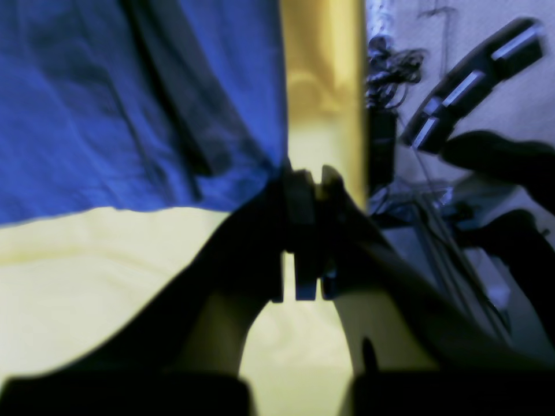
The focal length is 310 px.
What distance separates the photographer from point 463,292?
0.645 meters

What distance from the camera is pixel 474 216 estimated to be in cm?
101.9

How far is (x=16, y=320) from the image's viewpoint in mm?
252

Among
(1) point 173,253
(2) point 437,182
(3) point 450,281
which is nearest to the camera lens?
(1) point 173,253

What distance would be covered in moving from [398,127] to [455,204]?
34.1 centimetres

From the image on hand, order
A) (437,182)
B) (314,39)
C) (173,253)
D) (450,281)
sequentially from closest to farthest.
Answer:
(314,39) < (173,253) < (450,281) < (437,182)

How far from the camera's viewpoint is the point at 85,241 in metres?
0.207

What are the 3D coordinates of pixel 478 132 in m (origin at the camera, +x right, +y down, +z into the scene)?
(0.588, -0.222, 0.881)

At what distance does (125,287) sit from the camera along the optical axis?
0.753 feet

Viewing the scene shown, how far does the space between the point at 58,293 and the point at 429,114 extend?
911 mm

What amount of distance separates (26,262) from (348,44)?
24.1 cm

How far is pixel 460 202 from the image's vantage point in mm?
998

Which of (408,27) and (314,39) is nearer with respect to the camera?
(314,39)

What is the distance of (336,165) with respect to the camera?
0.620 feet

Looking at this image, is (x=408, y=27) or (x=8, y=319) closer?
(x=8, y=319)

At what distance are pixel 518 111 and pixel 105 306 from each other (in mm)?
1060

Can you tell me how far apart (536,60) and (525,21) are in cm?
10.3

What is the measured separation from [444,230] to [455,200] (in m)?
0.251

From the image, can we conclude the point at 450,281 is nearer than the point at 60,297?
No

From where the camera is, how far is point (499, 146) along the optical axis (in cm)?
87.2

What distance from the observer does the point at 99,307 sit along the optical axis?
241 mm

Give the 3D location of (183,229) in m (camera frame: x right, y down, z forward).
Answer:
(-0.058, 0.013, 0.200)

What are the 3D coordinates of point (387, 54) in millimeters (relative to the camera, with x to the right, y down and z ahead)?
(262, -365, 735)
